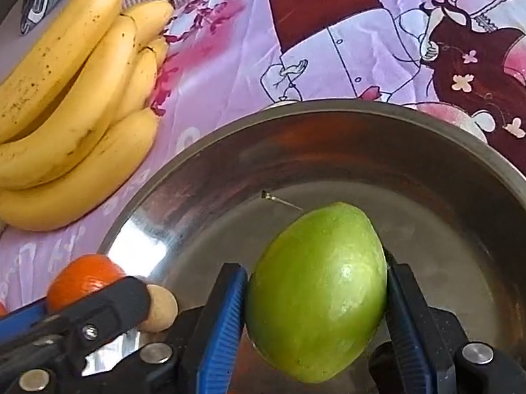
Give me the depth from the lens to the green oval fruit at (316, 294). Estimated at 10.3 cm.
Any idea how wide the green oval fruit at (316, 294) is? 3.7 cm or so.
